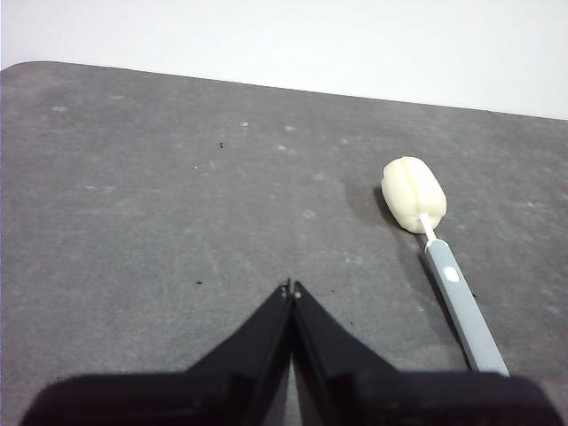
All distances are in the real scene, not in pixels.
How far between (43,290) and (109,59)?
509 millimetres

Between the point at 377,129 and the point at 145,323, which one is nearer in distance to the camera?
the point at 145,323

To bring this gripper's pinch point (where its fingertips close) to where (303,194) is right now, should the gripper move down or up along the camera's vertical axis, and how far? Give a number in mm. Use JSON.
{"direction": "up", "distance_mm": 47}

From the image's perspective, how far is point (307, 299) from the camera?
0.382ft

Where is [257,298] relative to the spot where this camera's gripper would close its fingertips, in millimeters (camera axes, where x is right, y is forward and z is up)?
(-23, 155, -34)

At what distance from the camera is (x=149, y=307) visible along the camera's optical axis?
26.7 cm

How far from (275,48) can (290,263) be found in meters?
0.47

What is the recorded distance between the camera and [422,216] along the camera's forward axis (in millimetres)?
371

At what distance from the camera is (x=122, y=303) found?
266 millimetres

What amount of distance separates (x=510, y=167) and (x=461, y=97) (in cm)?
23.4

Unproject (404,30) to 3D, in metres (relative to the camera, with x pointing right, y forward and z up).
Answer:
(0.187, 0.669, 0.302)

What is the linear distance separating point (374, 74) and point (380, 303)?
0.52 metres

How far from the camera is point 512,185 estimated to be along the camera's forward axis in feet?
1.69

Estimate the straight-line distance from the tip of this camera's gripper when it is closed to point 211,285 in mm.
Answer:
171

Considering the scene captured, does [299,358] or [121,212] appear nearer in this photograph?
[299,358]

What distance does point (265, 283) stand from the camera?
0.990ft

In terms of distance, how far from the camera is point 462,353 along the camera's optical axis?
27.4 centimetres

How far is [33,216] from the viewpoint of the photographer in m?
0.33

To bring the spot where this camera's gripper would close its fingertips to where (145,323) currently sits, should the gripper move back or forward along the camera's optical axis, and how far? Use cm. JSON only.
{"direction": "forward", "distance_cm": 12.3}

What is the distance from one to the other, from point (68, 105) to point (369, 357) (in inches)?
21.96

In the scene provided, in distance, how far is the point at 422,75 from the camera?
714mm

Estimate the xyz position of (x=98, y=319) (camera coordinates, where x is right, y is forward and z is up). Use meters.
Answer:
(-0.120, 0.254, -0.067)

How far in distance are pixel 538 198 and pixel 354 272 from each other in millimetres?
306

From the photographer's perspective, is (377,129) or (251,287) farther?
(377,129)

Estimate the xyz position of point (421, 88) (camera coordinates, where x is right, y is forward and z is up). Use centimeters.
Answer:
(23.4, 72.7, 22.5)

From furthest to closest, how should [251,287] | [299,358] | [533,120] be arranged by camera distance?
[533,120] → [251,287] → [299,358]

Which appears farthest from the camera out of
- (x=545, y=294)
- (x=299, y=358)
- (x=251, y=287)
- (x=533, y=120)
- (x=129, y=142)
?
(x=533, y=120)
